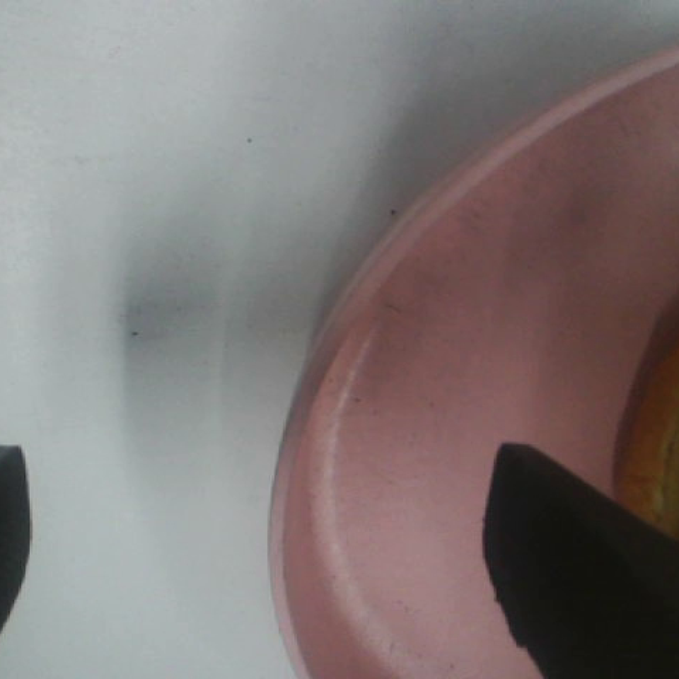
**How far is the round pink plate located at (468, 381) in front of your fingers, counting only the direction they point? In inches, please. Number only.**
2

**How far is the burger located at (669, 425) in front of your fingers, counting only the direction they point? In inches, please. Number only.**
1

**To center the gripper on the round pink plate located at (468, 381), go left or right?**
right

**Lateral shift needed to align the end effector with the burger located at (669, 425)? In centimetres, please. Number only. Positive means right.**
+9

